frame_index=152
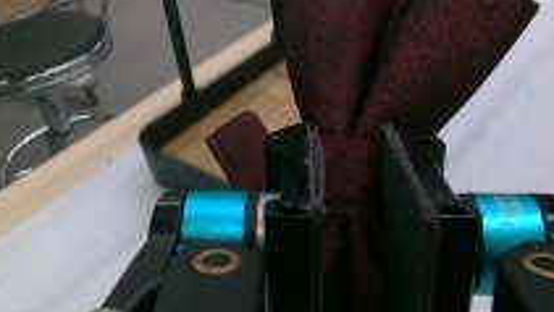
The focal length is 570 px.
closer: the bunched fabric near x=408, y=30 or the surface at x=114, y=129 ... the bunched fabric near x=408, y=30
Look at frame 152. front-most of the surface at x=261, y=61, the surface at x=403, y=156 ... the surface at x=403, y=156
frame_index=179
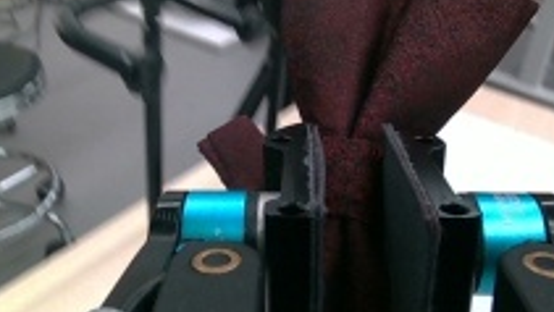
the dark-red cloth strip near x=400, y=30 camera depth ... 4.3 in
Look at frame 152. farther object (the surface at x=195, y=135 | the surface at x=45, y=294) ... the surface at x=195, y=135
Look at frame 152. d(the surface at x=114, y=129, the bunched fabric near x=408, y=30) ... 13.9 in
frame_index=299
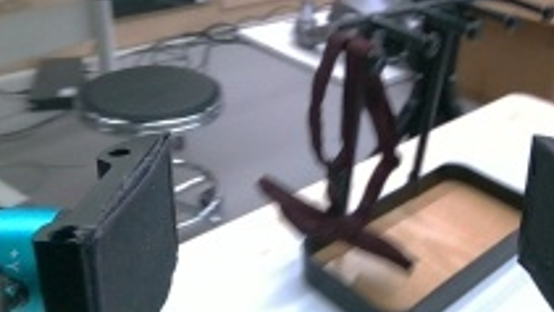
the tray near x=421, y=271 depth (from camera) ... 16.7 in
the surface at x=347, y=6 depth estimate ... 98.5 in
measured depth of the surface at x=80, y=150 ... 73.6 in
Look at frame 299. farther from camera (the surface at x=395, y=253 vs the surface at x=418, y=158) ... the surface at x=418, y=158
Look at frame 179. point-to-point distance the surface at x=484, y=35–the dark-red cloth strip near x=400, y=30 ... 0.6 in
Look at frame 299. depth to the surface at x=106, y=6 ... 73.6 in
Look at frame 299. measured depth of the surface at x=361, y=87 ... 13.0 in
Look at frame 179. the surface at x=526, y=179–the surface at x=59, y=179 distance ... 43.4 in
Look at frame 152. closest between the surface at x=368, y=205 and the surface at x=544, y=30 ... the surface at x=368, y=205
